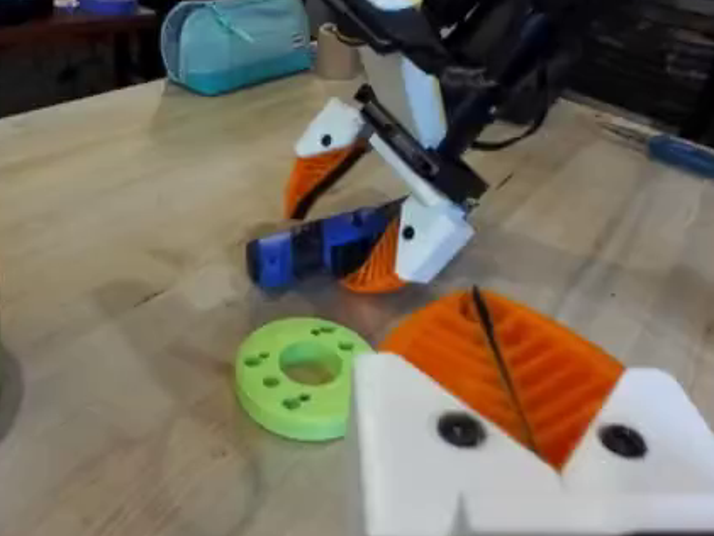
Query: Is the surface at <129, 111> nearer the camera than the surface at <55, 11> is? Yes or no?
Result: yes
Query: How far into the scene is the surface at <708, 250>, counting from the camera in centimeters?
Result: around 63.0 cm
Query: between the surface at <580, 189> and the surface at <0, 75> which is further from camera
Result: the surface at <0, 75>
Query: Give me the direct distance from the surface at <708, 250> to the surface at <129, 111>. Use centimeters.
Result: around 62.4 cm
Query: Estimate the distance that separates the surface at <292, 109> and the surface at <645, 151>. Use centimeters.
Result: around 46.4 cm
